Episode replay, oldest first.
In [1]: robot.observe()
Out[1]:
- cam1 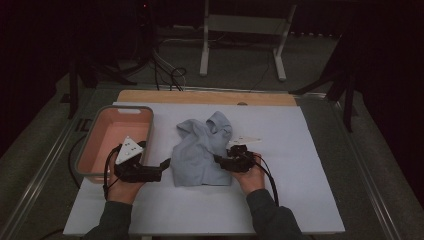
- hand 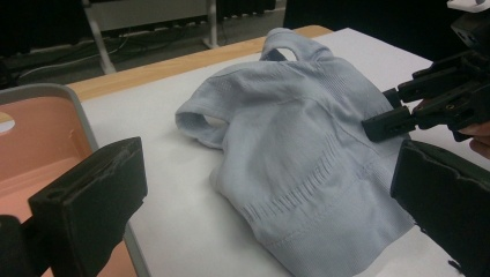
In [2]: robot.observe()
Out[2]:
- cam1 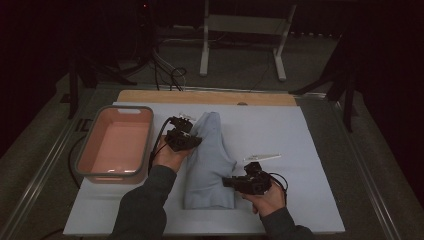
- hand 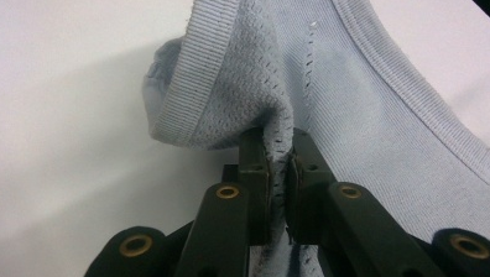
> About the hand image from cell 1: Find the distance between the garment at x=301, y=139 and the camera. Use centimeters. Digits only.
21.5
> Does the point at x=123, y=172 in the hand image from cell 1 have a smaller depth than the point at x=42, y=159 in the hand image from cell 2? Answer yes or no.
Yes.
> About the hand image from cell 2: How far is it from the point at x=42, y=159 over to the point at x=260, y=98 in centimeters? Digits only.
17.7
